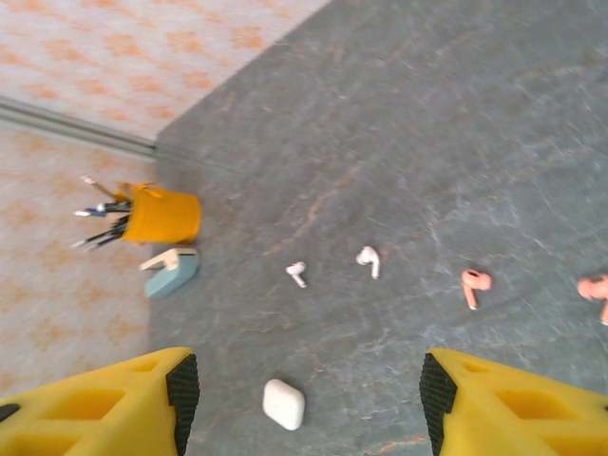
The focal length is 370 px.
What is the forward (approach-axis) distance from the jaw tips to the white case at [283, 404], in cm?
Looking down the gripper's axis, the fingertips are behind the white case at [283, 404] by 22.2cm.
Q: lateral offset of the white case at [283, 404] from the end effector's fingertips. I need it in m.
The side offset from the fingertips to the white case at [283, 404] works out to 0.028m to the left.
